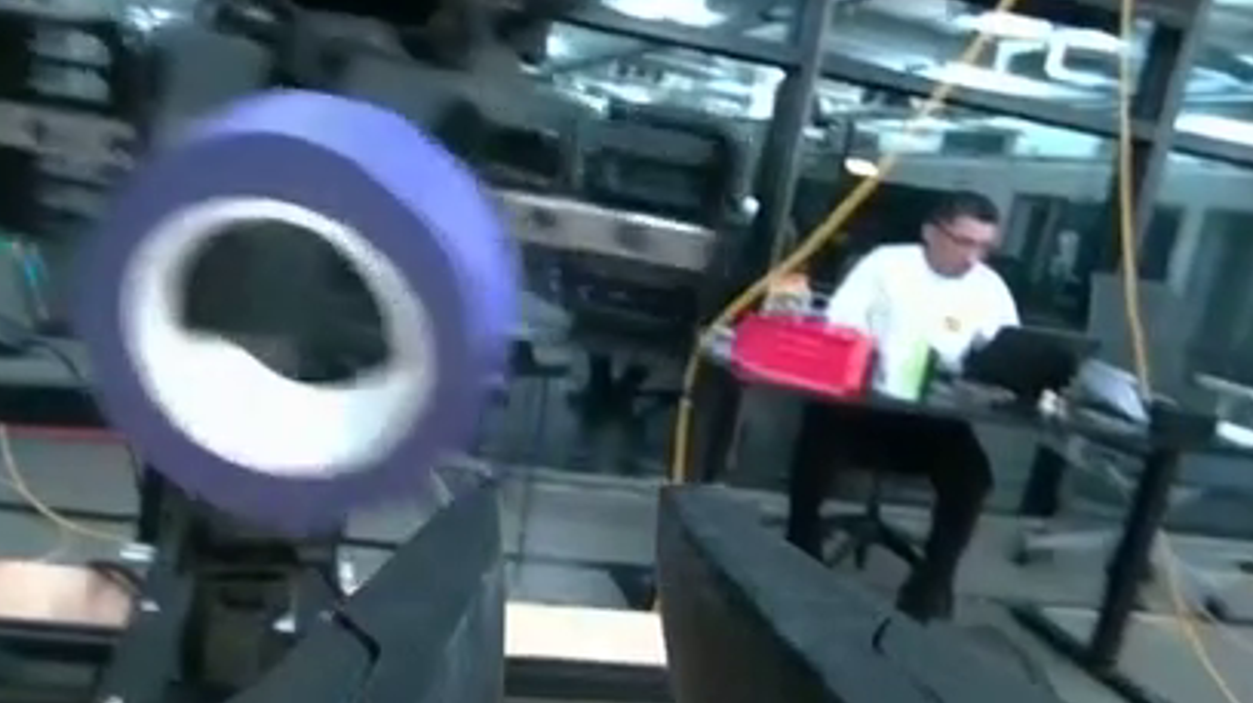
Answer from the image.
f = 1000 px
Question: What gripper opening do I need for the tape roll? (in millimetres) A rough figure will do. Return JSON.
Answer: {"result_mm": 64}

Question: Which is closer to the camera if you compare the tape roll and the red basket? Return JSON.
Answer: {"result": "tape roll"}

